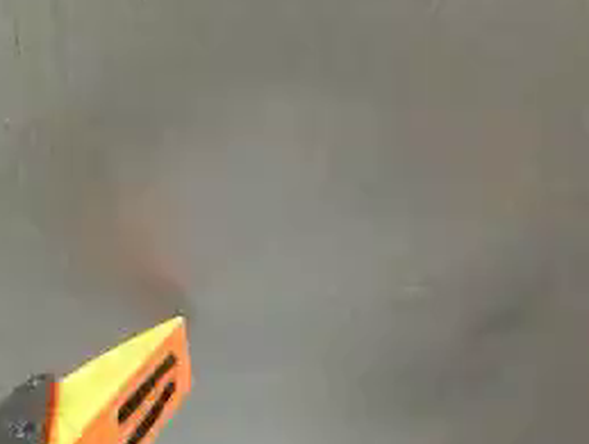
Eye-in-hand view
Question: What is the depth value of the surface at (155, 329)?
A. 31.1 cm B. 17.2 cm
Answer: B. 17.2 cm

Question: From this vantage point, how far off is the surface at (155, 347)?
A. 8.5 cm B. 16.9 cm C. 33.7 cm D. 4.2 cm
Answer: B. 16.9 cm

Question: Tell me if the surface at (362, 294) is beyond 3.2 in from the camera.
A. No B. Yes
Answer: B. Yes

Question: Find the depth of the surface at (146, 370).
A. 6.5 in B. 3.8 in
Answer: A. 6.5 in

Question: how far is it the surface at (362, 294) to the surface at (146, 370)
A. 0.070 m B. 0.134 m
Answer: A. 0.070 m

